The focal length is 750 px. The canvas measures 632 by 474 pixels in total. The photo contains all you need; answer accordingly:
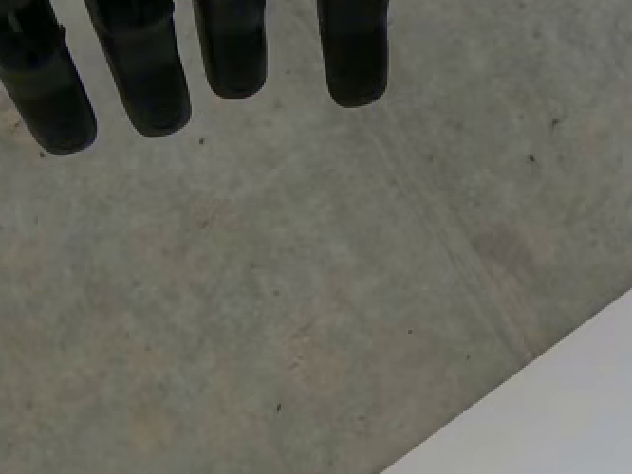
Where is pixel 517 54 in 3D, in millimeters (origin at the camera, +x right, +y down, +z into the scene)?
(178, -160, 666)

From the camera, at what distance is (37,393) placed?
1.971 feet

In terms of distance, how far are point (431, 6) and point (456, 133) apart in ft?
0.36

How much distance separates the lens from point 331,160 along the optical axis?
0.64 metres

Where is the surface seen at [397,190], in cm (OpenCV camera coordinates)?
(7.1, -3.9, 64.7)

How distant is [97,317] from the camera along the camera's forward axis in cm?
60.9

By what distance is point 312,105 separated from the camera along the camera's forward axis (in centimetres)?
63.9

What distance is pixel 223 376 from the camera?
2.036 feet

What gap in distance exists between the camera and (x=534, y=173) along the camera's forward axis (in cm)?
66.5

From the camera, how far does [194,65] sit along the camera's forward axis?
0.63m

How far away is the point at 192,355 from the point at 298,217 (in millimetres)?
145

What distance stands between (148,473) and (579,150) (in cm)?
47.0

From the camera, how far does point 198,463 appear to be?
2.016ft

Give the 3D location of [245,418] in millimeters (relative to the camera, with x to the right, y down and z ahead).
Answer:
(-59, 153, 621)

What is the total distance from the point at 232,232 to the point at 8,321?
18.9cm

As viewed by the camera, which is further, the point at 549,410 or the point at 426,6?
the point at 426,6

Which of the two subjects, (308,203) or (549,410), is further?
(308,203)

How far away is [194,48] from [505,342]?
363 mm

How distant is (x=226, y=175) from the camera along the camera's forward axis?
2.058 ft

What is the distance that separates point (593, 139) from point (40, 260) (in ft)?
1.59
